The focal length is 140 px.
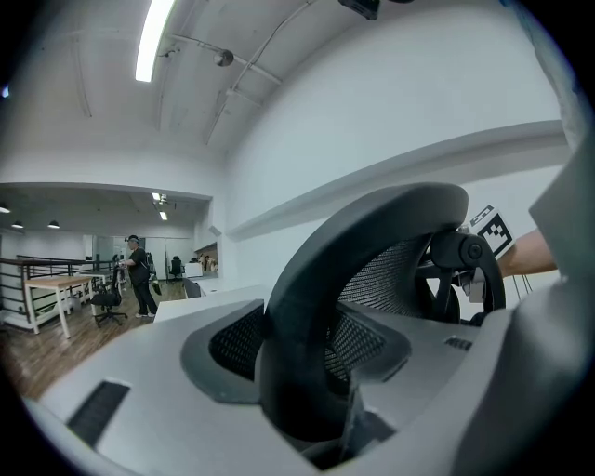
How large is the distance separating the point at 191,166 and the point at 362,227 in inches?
107.24

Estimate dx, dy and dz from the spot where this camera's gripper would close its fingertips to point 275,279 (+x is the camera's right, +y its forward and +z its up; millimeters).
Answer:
(-214, 1202, -373)

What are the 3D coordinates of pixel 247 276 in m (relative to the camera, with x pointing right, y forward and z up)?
(-0.656, 1.770, -0.550)

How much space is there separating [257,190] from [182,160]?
67.11 inches

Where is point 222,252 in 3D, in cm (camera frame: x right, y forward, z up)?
(-116.6, 204.3, -26.8)

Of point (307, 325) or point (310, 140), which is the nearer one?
point (307, 325)

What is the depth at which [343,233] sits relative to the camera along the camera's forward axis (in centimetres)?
7.1

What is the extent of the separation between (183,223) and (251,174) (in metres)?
4.930

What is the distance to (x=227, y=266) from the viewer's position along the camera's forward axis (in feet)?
6.690

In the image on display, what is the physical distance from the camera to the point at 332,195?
2.879 feet

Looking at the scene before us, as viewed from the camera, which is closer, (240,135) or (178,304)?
(178,304)

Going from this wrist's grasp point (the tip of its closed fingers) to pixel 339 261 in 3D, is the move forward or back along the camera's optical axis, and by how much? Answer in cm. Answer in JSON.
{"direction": "back", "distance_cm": 3.6}

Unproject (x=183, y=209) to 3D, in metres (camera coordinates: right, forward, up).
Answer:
(-4.099, 4.225, 0.932)

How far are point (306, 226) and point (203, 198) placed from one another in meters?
2.011

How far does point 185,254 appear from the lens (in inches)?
177.03

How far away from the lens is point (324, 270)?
2.96 inches

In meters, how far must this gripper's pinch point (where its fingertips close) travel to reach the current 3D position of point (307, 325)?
0.031

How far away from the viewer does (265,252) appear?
1.441 metres

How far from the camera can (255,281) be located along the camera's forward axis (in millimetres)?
1615

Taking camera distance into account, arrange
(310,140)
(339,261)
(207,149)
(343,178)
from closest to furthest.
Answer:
(339,261) → (343,178) → (310,140) → (207,149)

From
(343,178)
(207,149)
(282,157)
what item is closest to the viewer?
(343,178)

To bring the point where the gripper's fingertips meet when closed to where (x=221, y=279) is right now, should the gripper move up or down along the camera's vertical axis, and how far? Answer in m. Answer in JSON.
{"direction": "down", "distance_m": 0.630}

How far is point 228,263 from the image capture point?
2.050 meters

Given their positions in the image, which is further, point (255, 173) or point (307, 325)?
point (255, 173)

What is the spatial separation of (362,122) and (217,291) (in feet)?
5.859

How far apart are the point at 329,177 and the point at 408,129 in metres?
0.468

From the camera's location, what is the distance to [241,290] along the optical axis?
1288 mm
